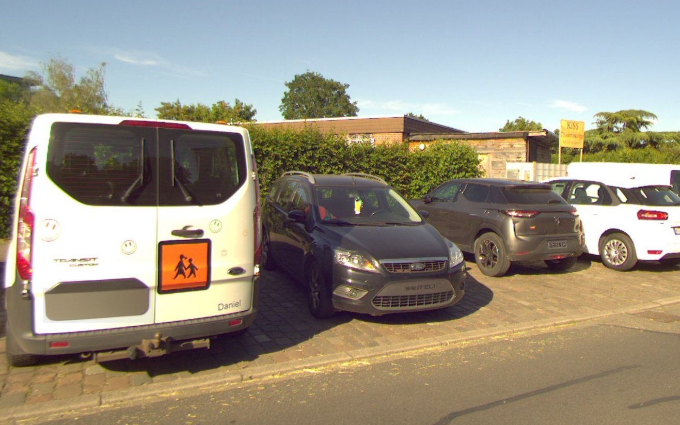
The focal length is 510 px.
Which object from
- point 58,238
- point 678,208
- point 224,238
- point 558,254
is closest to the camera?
point 58,238

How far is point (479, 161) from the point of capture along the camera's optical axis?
17860 mm

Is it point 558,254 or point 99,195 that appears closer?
point 99,195

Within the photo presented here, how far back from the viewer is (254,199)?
14.6 ft

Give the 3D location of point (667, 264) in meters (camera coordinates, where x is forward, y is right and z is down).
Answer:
(9.47, 6.25, 0.95)

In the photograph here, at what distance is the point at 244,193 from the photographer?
4.28m

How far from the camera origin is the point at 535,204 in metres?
7.95

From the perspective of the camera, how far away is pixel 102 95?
60.1 metres

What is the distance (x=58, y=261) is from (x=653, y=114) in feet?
112

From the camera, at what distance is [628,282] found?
25.8 ft

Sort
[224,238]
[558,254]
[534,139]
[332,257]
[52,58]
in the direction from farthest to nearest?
[52,58] > [534,139] > [558,254] > [332,257] > [224,238]

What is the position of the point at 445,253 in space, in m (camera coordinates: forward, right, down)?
(5.72, 1.20, 0.44)

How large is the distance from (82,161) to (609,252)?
8.60 meters

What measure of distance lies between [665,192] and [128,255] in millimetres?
9301

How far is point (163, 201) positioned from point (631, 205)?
808cm

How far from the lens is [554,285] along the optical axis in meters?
7.63

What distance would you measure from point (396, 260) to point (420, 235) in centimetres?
84

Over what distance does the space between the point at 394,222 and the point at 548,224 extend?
299cm

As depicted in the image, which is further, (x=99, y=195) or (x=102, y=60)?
(x=102, y=60)

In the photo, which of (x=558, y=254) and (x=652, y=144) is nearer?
(x=558, y=254)

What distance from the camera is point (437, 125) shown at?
2186cm

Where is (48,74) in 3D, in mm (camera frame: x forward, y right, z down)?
(55866, -31401, -14341)

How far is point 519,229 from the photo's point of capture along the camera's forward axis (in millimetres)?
7817
